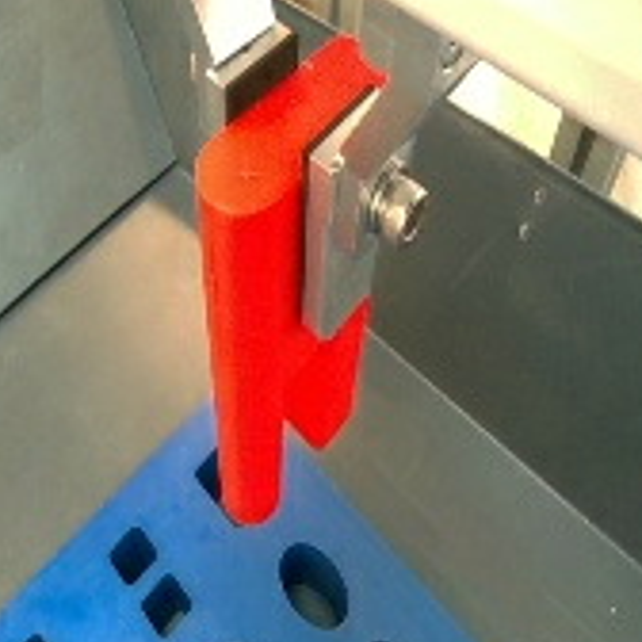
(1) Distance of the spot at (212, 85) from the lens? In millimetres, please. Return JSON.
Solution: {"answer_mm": 127}
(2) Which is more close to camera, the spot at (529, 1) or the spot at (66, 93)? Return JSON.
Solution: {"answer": "spot at (529, 1)"}
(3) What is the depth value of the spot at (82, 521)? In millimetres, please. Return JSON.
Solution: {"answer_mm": 399}
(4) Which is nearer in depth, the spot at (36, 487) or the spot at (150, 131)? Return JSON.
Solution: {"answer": "spot at (36, 487)"}
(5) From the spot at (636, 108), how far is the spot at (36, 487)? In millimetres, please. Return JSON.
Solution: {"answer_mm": 431}
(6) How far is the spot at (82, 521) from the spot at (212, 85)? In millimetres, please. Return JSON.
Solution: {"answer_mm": 340}
